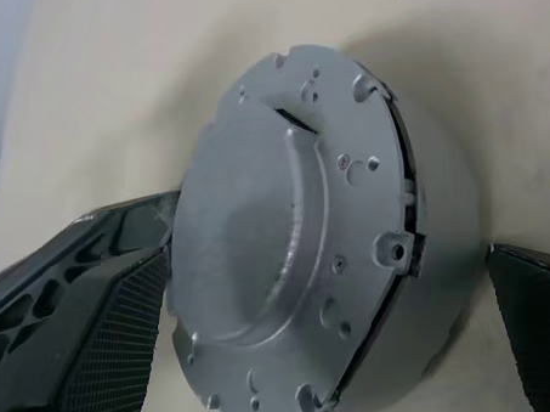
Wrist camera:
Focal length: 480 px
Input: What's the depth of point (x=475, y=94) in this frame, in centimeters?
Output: 11.5 centimetres
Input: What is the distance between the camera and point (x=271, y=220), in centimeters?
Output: 10.3 centimetres
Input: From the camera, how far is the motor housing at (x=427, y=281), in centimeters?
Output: 8.6 centimetres
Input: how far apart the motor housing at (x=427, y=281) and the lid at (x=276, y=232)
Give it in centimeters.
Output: 3.2 centimetres
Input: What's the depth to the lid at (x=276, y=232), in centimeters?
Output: 10.1 centimetres
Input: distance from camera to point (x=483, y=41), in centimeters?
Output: 11.5 centimetres
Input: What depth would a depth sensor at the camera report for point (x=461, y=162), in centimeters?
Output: 10.6 centimetres
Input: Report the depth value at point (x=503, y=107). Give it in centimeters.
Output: 10.9 centimetres
